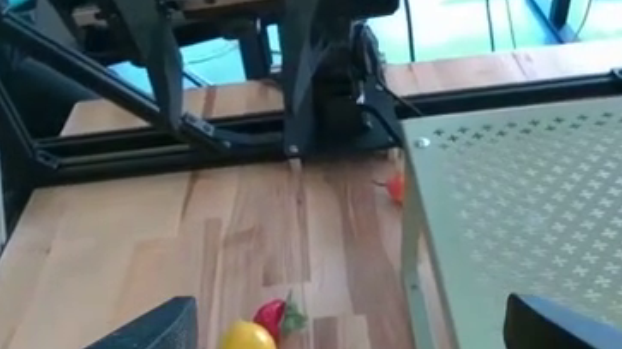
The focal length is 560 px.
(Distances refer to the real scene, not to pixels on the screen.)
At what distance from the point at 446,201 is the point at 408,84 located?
1.385 ft

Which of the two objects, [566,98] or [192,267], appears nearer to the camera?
[192,267]

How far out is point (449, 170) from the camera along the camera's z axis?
1.136 feet

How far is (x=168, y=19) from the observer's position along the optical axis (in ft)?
0.975

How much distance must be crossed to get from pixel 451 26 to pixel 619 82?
2.124 m

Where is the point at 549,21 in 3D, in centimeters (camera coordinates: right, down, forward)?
(108.8, -69.7, 259.0)

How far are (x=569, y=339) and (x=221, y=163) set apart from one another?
0.563 m

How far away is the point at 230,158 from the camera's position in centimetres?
62.5

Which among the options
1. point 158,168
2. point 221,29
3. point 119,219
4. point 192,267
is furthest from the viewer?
point 158,168

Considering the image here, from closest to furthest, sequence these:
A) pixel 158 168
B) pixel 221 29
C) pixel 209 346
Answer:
pixel 221 29 → pixel 209 346 → pixel 158 168

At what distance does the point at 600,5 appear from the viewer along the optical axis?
8.680 feet

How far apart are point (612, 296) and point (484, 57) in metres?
0.548

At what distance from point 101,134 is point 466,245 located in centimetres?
51.3

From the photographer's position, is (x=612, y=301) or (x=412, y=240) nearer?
(x=612, y=301)

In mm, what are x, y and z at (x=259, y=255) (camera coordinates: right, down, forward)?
(-48, 77, 518)

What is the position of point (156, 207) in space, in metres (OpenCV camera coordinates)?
(-0.163, 0.036, 0.588)

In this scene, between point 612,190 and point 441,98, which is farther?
point 441,98

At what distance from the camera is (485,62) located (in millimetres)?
749

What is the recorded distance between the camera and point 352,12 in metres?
0.314

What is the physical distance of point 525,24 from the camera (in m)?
2.603

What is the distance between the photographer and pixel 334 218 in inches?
21.50

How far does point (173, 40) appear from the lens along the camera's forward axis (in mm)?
295

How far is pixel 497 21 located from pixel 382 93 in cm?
227.3
